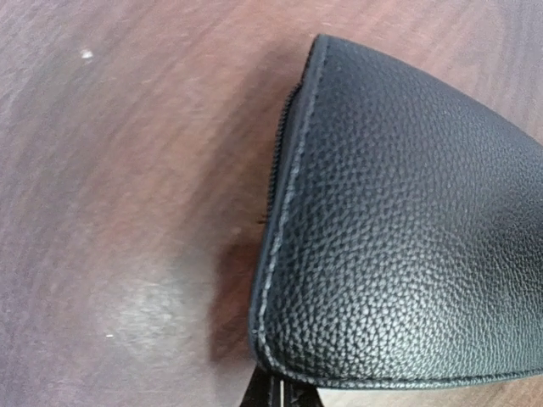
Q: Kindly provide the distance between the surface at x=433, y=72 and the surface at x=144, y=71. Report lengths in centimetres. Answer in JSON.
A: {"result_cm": 12.3}
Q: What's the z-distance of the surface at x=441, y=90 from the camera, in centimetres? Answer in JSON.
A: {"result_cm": 8.3}
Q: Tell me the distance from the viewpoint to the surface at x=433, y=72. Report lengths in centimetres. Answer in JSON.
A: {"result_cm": 10.5}
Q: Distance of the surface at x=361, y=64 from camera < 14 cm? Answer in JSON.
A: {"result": true}
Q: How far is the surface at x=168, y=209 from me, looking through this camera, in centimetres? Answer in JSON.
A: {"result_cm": 9.7}
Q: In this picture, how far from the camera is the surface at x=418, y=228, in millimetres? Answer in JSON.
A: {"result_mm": 72}
